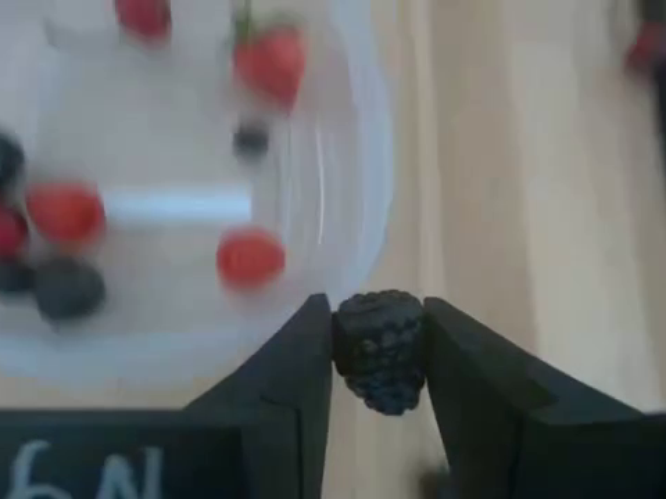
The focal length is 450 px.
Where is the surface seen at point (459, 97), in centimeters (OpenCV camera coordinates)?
(6.7, -8.0, 23.7)

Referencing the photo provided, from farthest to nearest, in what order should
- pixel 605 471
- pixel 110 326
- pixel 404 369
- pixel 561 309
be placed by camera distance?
pixel 561 309 > pixel 110 326 > pixel 404 369 > pixel 605 471

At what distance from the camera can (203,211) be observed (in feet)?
0.669

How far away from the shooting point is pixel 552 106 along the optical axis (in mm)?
254

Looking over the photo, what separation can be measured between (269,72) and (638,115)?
228 mm

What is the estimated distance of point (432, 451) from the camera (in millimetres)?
197

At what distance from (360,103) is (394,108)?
1.8 cm

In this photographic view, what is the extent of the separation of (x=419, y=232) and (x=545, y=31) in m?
0.153

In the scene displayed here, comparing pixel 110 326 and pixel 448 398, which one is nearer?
pixel 448 398

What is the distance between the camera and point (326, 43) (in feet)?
0.729

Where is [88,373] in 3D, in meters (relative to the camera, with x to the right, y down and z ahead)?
(-0.098, 0.050, 0.177)

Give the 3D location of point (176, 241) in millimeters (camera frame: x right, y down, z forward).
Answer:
(-69, -3, 199)

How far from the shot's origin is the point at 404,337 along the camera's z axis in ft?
0.361

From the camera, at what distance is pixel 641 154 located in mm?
265

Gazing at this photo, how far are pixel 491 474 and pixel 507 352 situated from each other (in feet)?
0.062

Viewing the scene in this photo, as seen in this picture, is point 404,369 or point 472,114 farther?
point 472,114

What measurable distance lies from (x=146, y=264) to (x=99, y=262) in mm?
18

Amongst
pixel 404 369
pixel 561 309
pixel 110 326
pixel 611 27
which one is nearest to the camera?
pixel 404 369

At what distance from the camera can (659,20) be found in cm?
27.9

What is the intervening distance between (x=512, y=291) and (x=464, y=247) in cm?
3.3

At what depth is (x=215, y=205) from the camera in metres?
0.205

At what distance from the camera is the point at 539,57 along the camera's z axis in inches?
10.13

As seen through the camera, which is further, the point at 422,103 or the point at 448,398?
the point at 422,103
